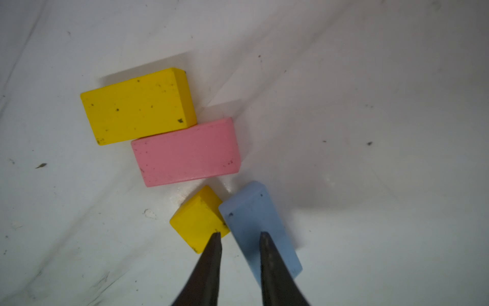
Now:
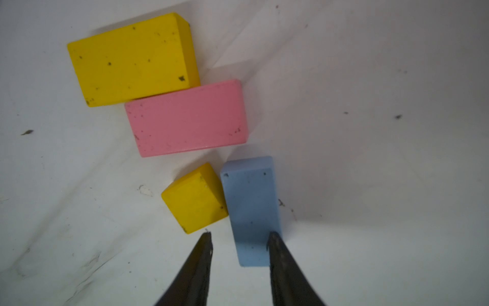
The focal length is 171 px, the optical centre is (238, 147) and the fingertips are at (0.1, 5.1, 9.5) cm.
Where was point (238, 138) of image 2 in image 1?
[232, 168]
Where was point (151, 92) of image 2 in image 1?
[154, 132]
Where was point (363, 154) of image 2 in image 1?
[341, 175]
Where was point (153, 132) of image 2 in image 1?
[157, 166]
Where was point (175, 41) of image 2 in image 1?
[173, 90]
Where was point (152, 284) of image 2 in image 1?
[158, 301]
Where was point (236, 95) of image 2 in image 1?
[228, 132]
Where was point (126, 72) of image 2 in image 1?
[132, 116]
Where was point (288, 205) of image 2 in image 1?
[281, 223]
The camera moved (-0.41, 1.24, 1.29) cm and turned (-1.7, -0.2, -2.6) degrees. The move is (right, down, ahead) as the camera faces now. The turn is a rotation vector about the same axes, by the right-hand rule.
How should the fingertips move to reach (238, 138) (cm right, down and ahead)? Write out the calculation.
Match in image 1: (232, 168)
Lens distortion: small, but non-square pixels can throw off triangulation
Depth ≈ 8.5 cm
Right of the camera = (x - centre x) × depth / focal length = (238 - 238) × 8.5 / 171 = 0.0 cm
Down from the camera = (y - centre y) × depth / focal length = (138 - 147) × 8.5 / 171 = -0.4 cm
Offset = (right, down, depth) - fingertips = (0.0, -0.4, 8.5) - (0.1, 5.1, 9.5) = (-0.1, -5.5, -1.0) cm
Would the fingertips close on that exact spot? no
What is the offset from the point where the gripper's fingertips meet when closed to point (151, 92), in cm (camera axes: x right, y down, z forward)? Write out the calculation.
Match in image 1: (154, 132)
Lens distortion: small, but non-square pixels can throw off triangulation
Depth ≈ 8.6 cm
Right of the camera ≈ -4.4 cm
Down from the camera ≈ -2.5 cm
Offset = (right, down, depth) - fingertips = (-4.4, -2.5, 8.6) - (0.1, 5.1, 9.5) = (-4.5, -7.6, -0.9) cm
Would the fingertips close on that exact spot? no
